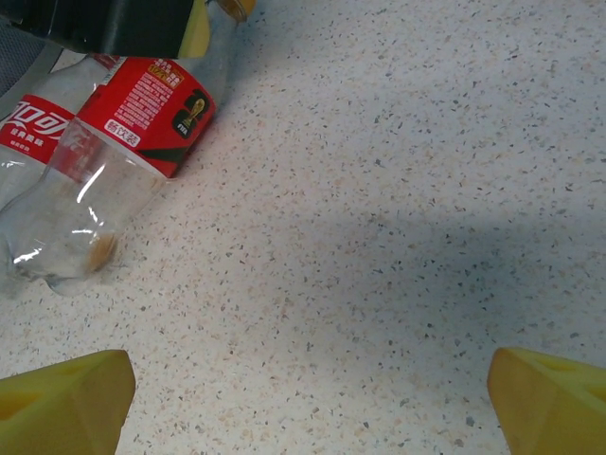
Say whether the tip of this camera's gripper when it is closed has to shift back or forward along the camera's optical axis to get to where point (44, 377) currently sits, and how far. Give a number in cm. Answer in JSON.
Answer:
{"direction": "back", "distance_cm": 1.9}

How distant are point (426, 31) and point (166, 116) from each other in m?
0.184

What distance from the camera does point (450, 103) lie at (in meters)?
0.223

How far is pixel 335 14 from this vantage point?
28.7 cm

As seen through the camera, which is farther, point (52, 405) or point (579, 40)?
point (579, 40)

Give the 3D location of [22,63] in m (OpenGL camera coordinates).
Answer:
(-0.306, 0.182, -0.399)

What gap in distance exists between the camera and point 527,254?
0.178 m

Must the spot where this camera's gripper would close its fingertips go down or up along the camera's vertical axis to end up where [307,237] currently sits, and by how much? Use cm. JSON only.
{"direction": "up", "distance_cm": 3.1}

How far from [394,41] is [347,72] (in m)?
0.038

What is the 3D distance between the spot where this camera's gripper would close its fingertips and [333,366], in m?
0.106

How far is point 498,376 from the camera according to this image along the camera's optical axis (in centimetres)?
9.0

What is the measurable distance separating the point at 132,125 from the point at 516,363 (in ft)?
0.777

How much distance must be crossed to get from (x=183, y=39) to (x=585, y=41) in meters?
0.222

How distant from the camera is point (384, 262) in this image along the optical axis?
7.96 inches

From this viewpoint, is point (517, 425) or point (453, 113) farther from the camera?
point (453, 113)

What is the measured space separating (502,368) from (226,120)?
0.833ft

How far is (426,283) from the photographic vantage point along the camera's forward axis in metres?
0.190

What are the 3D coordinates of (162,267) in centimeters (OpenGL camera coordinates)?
(-9.8, -2.5, -25.6)

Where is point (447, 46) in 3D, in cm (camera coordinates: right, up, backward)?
(9.3, 12.0, -23.9)

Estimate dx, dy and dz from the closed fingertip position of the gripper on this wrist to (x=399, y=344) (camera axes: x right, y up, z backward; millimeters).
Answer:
(46, -22, -91)

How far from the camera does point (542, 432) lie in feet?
0.245

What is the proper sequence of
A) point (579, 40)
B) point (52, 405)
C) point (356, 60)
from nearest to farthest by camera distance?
1. point (52, 405)
2. point (579, 40)
3. point (356, 60)

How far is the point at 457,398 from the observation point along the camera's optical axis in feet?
0.549

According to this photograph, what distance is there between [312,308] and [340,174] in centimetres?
8.4

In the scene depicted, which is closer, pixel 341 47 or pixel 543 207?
pixel 543 207

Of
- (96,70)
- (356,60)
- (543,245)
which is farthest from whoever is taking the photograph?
(96,70)

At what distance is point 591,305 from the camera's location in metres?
0.162
